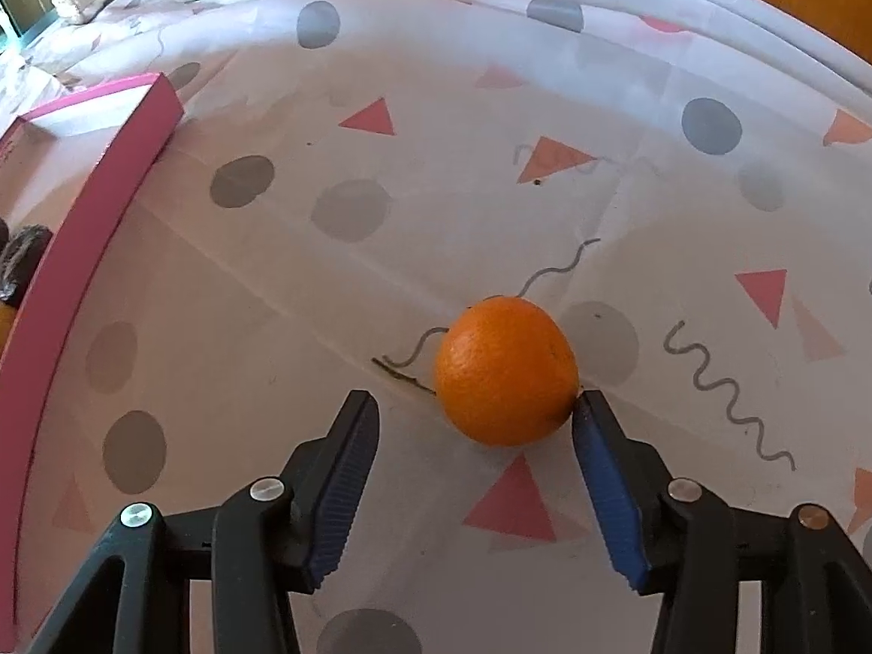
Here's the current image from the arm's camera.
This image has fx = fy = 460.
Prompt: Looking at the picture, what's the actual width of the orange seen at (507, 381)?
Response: 3.7 cm

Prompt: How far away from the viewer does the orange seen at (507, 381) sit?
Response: 11.2 cm

